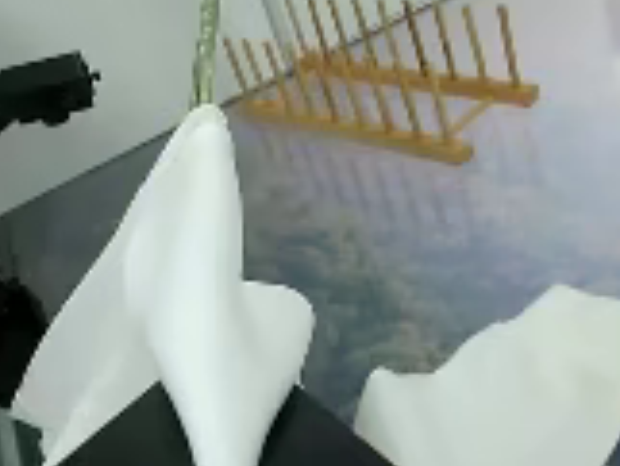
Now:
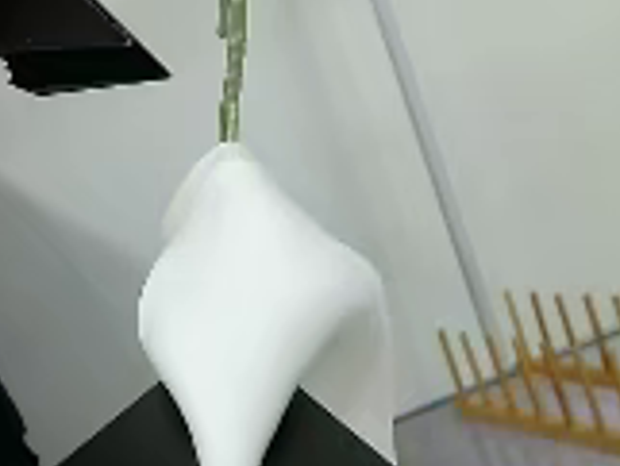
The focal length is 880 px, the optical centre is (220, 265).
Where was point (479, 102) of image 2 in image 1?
out of view
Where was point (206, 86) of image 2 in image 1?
out of view
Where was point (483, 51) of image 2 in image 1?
out of view
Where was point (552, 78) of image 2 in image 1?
out of view
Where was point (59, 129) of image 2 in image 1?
out of view
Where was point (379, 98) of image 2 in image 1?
out of view
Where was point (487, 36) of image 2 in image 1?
out of view
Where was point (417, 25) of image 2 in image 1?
out of view
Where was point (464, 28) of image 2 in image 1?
out of view
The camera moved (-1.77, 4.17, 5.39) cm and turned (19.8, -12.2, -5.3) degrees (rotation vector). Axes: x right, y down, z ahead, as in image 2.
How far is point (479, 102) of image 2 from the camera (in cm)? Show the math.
In image 1: out of view, so can't triangulate
Depth by eye ≈ 140.2 cm
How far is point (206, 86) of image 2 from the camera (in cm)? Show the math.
In image 1: out of view, so can't triangulate
Depth by eye ≈ 145.6 cm
